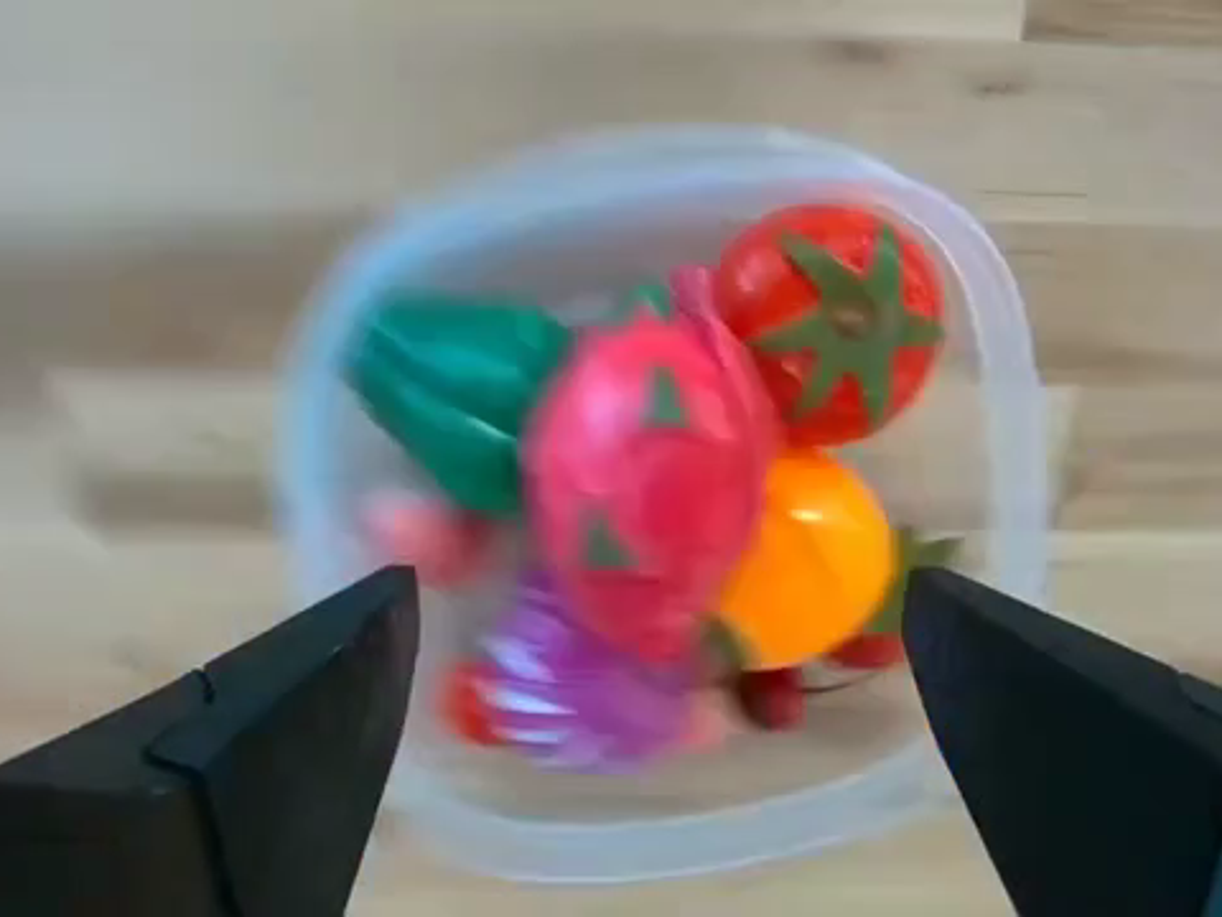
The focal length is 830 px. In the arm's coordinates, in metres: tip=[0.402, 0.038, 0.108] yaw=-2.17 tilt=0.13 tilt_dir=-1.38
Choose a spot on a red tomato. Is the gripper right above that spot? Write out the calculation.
Red tomato: at (828, 322)
Going straight down, the gripper lands at: (637, 508)
Gap right in the picture: about 0.043 m
Gap up in the picture: about 0.032 m
Picture right, in the arm's axes = (cos(yaw), sin(yaw)) = (cos(-2.17), sin(-2.17)) = (-0.564, -0.826)
Picture up, in the arm's axes = (-sin(yaw), cos(yaw)) = (0.826, -0.564)
Move = gap right * picture right + gap up * picture up = 0.043 * (-0.564, -0.826) + 0.032 * (0.826, -0.564) = (0.002, -0.054) m
New position = tip + move = (0.402, 0.038) + (0.002, -0.054) = (0.404, -0.016) m
Length of the move = sqrt(0.002^2 + (-0.054)^2) = 0.054 m
Lined up (within 0.02 m)? 0.054 >= 0.02, so no
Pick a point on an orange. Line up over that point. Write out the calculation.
Orange: at (805, 561)
Going straight down, the gripper lands at: (637, 508)
Gap right in the picture: about 0.041 m
Gap up in the picture: about -0.021 m
Picture right, in the arm's axes = (cos(yaw), sin(yaw)) = (cos(-2.17), sin(-2.17)) = (-0.564, -0.826)
Picture up, in the arm's axes = (-sin(yaw), cos(yaw)) = (0.826, -0.564)
Move = gap right * picture right + gap up * picture up = 0.041 * (-0.564, -0.826) + (-0.021) * (0.826, -0.564) = (-0.040, -0.022) m
New position = tip + move = (0.402, 0.038) + (-0.040, -0.022) = (0.362, 0.016) m
Length of the move = sqrt((-0.040)^2 + (-0.022)^2) = 0.046 m
Lined up before moving (within 0.02 m)? 0.046 >= 0.02, so no
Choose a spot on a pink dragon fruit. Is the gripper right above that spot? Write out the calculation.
Pink dragon fruit: at (645, 485)
Going straight down, the gripper lands at: (637, 508)
Gap right in the picture: about 0.001 m
Gap up in the picture: about 0.004 m
Picture right, in the arm's axes = (cos(yaw), sin(yaw)) = (cos(-2.17), sin(-2.17)) = (-0.564, -0.826)
Picture up, in the arm's axes = (-sin(yaw), cos(yaw)) = (0.826, -0.564)
Move = gap right * picture right + gap up * picture up = 0.001 * (-0.564, -0.826) + 0.004 * (0.826, -0.564) = (0.003, -0.003) m
New position = tip + move = (0.402, 0.038) + (0.003, -0.003) = (0.405, 0.035) m
Length of the move = sqrt(0.003^2 + (-0.003)^2) = 0.004 m
Lined up (within 0.02 m)? 0.004 < 0.02, so yes
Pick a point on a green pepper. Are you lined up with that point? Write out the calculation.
Green pepper: at (451, 385)
Going straight down, the gripper lands at: (637, 508)
Gap right in the picture: about -0.036 m
Gap up in the picture: about 0.018 m
Picture right, in the arm's axes = (cos(yaw), sin(yaw)) = (cos(-2.17), sin(-2.17)) = (-0.564, -0.826)
Picture up, in the arm's axes = (-sin(yaw), cos(yaw)) = (0.826, -0.564)
Move = gap right * picture right + gap up * picture up = -0.036 * (-0.564, -0.826) + 0.018 * (0.826, -0.564) = (0.035, 0.020) m
New position = tip + move = (0.402, 0.038) + (0.035, 0.020) = (0.437, 0.058) m
Length of the move = sqrt(0.035^2 + 0.020^2) = 0.040 m
Lined up (within 0.02 m)? 0.040 >= 0.02, so no
